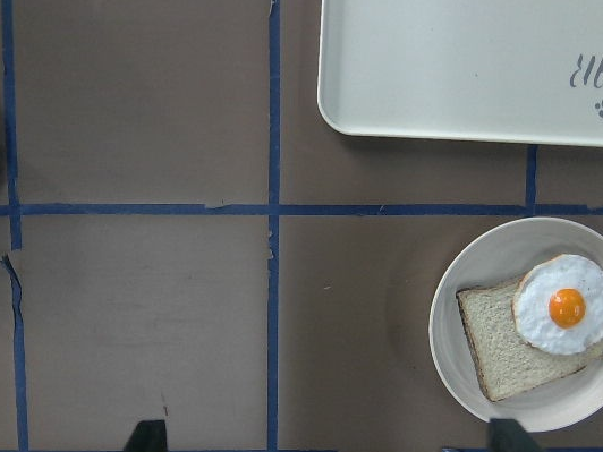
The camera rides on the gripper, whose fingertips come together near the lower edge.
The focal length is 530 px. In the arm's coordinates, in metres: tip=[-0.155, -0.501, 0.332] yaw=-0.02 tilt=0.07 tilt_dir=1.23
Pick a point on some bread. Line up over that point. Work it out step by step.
Bread: at (511, 367)
Where the gripper would land: (290, 289)
Offset right in the picture ≈ 0.204 m
Offset up in the picture ≈ -0.075 m
Picture right, in the arm's axes = (cos(yaw), sin(yaw)) = (cos(-0.02), sin(-0.02)) = (1.000, -0.020)
Picture up, in the arm's axes = (-sin(yaw), cos(yaw)) = (0.020, 1.000)
Move = offset right × picture right + offset up × picture up = 0.204 × (1.000, -0.020) + (-0.075) × (0.020, 1.000) = (0.202, -0.079) m
Target = tip + move = (-0.155, -0.501) + (0.202, -0.079) = (0.047, -0.580) m
Distance to move = √(0.202² + (-0.079)²) = 0.217 m
Lined up before the move (within 0.02 m)? 0.217 ≥ 0.02, so no
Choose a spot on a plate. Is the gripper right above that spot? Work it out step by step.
Plate: at (501, 254)
Where the gripper would land: (290, 289)
Offset right in the picture ≈ 0.196 m
Offset up in the picture ≈ 0.030 m
Picture right, in the arm's axes = (cos(yaw), sin(yaw)) = (cos(-0.02), sin(-0.02)) = (1.000, -0.020)
Picture up, in the arm's axes = (-sin(yaw), cos(yaw)) = (0.020, 1.000)
Move = offset right × picture right + offset up × picture up = 0.196 × (1.000, -0.020) + 0.030 × (0.020, 1.000) = (0.197, 0.026) m
Target = tip + move = (-0.155, -0.501) + (0.197, 0.026) = (0.042, -0.475) m
Distance to move = √(0.197² + 0.026²) = 0.199 m
Lined up (within 0.02 m)? 0.199 ≥ 0.02, so no
